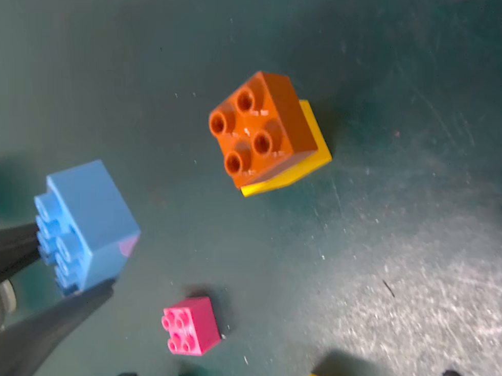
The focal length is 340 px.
If the blue brick at <88, 227> and the orange square brick at <258, 126> traded places, would the blue brick at <88, 227> end up to the left or right of the orange square brick at <258, 126>? Answer in JSON.
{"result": "right"}
Wedging a spacer between the blue brick at <88, 227> and the orange square brick at <258, 126>, should it be placed just left or right of the blue brick at <88, 227> in the image? Answer in JSON.
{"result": "right"}
Assuming they are the same real size, which would fill more of this camera's frame, the pink brick at <187, 321> or the blue brick at <88, 227>? Answer in JSON.
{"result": "the blue brick"}
If a second camera were placed far out along the first camera's view direction, facing back at it, which object would it see as closer, the blue brick at <88, 227> or the pink brick at <187, 321>? Answer in JSON.
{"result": "the pink brick"}
